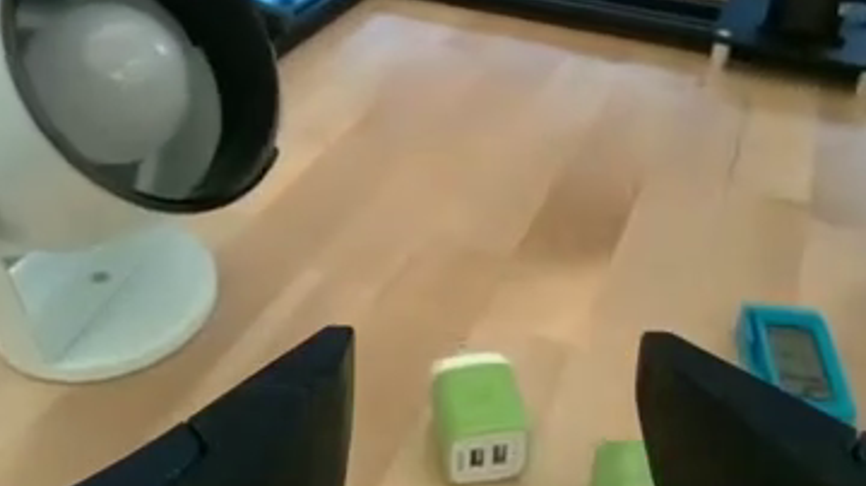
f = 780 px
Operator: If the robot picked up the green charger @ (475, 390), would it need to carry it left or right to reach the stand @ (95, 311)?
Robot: left
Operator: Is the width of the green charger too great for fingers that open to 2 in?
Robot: no
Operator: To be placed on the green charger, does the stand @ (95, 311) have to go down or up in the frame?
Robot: down
